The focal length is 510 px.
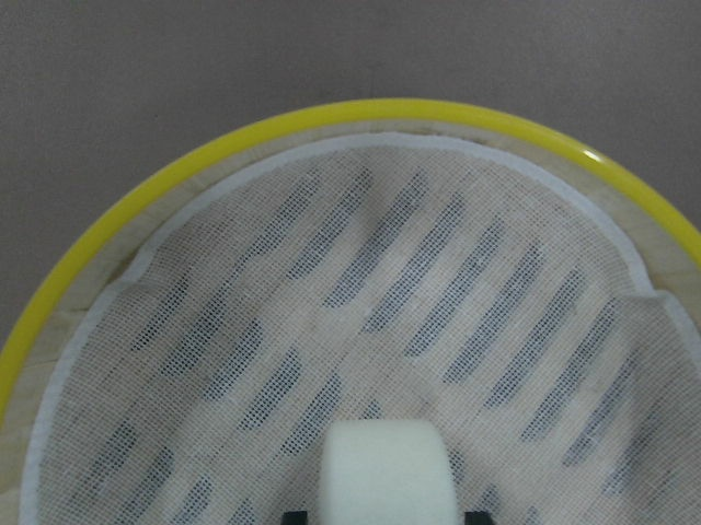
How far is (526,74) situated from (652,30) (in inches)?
2.21

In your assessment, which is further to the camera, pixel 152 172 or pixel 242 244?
pixel 152 172

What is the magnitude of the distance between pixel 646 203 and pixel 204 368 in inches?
5.50

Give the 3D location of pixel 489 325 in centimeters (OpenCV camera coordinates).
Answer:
(4.6, 2.0, 16.9)

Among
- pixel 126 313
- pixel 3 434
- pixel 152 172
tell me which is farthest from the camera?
pixel 152 172

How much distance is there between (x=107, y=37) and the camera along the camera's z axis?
0.198 m

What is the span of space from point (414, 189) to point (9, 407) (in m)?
0.130

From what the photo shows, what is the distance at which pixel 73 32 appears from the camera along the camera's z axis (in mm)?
198

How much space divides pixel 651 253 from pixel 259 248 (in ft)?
0.393

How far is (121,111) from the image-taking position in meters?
0.195

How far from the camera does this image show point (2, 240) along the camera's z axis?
19.0 centimetres

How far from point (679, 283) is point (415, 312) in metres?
0.079

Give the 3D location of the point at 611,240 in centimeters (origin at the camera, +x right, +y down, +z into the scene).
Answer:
(8.1, -0.8, 15.8)

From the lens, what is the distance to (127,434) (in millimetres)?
156

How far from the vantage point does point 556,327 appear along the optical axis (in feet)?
0.558

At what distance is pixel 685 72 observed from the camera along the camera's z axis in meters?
0.203

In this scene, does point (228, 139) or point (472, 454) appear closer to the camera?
point (228, 139)

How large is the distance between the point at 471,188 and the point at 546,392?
7.2 centimetres

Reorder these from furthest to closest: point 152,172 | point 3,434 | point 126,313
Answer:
point 152,172, point 126,313, point 3,434

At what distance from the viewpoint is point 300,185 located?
0.532 ft

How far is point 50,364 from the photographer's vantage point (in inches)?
5.55

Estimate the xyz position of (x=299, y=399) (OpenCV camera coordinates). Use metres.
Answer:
(-0.017, 0.043, 0.164)

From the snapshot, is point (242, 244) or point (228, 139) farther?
point (242, 244)
